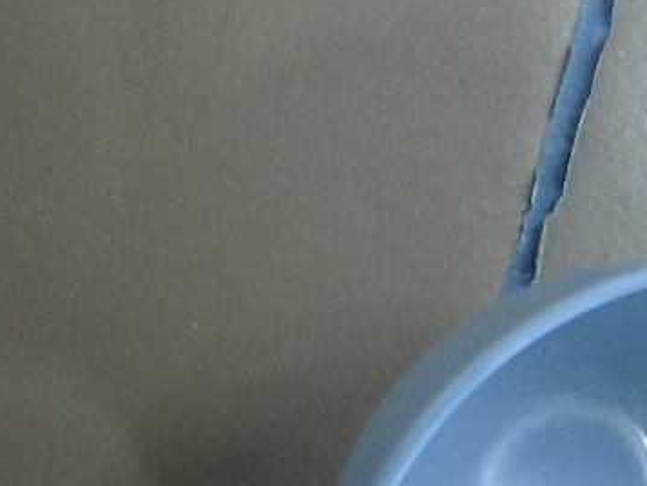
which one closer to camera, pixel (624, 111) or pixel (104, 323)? Pixel (104, 323)
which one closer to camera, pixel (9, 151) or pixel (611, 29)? Pixel (9, 151)
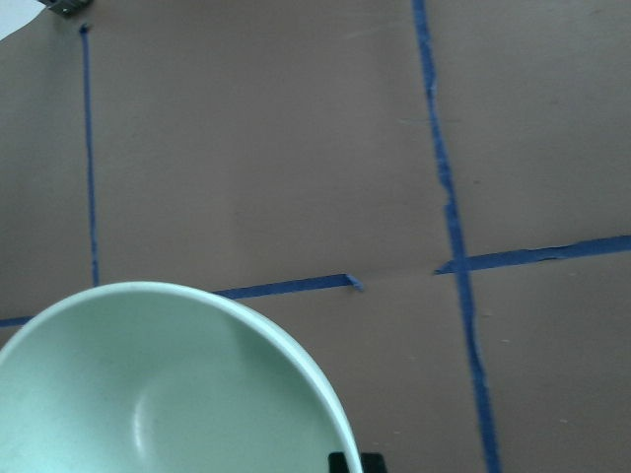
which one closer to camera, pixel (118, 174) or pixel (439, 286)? Pixel (439, 286)
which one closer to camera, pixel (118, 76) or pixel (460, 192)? Pixel (460, 192)
